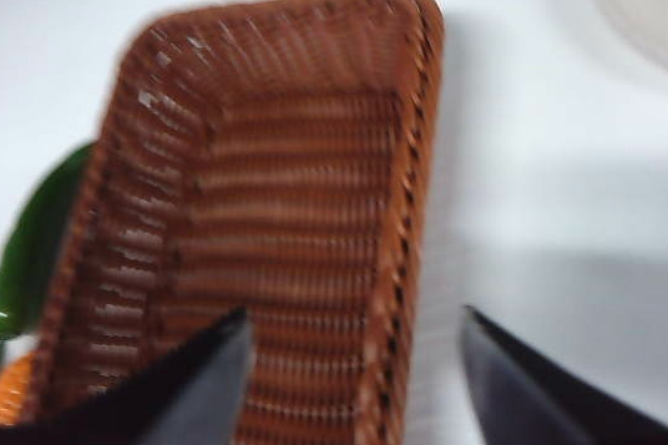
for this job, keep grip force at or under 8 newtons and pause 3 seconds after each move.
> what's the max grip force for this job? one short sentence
the grip force should stay at or under 8 newtons.
> Quick check: fingertips to the basket near x=284, y=226, along the approach axis, how far? (Unit: cm) Round it. Just the number.
18
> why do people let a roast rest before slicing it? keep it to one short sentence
resting helps the meat hold on to its juices when it's cut.
> Relative to my gripper, is the basket near x=284, y=226 on the left or the right?
left
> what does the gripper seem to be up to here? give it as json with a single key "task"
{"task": "reaching toward the rim of a brown basket, possibly to grasp it"}
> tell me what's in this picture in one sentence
a blurry view of an empty brown woven basket on a white surface, with two dark gripper fingers in front and bits of something green and something orange at the left edge.
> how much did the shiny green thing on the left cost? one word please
unknown
